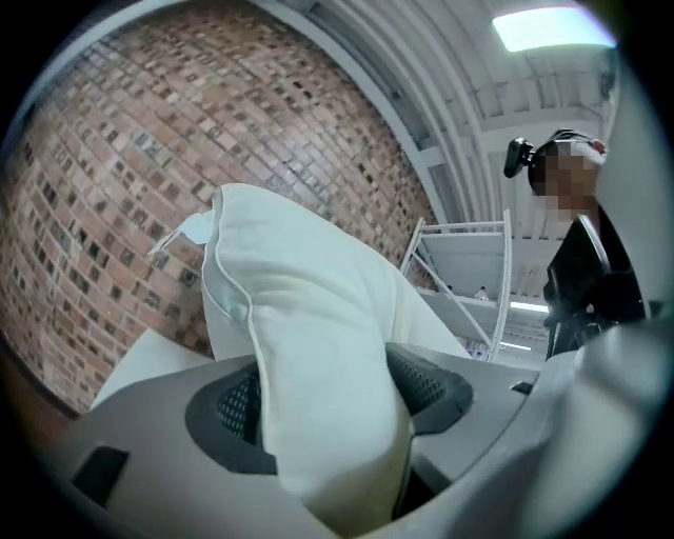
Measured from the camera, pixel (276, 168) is 51.6 centimeters away.
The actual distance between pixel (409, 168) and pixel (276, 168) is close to 102.8 centimeters.
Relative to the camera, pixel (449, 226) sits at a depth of 89.6 centimeters.
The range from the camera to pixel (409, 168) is 105.3 centimeters.
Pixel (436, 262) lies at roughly 123.4 centimeters from the camera.
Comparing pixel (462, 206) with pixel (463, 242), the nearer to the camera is pixel (463, 242).
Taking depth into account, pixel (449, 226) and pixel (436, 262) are 42.2 centimeters apart.
